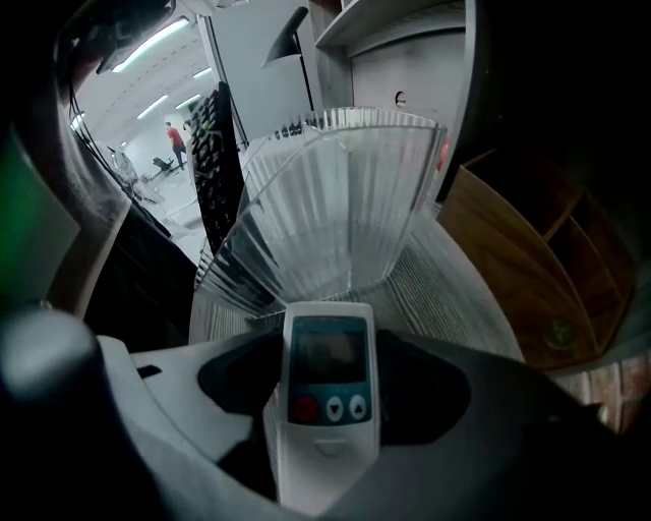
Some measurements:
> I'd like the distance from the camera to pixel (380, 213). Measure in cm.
~6.7 cm
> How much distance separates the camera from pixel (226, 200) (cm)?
~8.8 cm
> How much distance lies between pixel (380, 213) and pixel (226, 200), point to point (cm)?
~9.8 cm
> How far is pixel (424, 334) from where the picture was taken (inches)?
~3.9 in
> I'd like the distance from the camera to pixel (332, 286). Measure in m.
~0.109 m
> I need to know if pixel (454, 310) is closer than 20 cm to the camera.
yes
